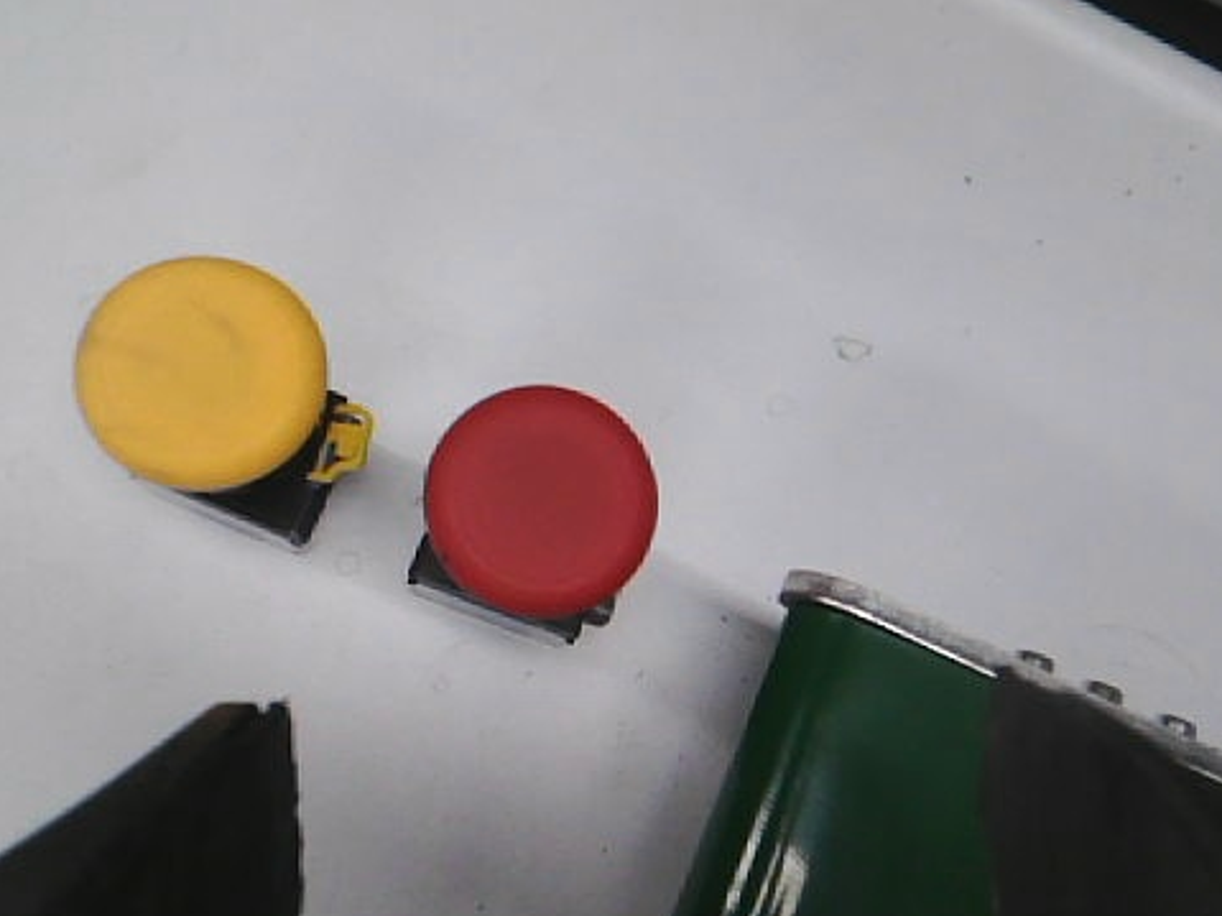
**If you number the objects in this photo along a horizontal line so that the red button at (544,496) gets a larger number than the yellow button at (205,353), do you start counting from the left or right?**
left

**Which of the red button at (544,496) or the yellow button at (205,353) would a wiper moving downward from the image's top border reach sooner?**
the yellow button

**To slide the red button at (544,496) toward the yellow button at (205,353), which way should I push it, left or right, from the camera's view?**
left

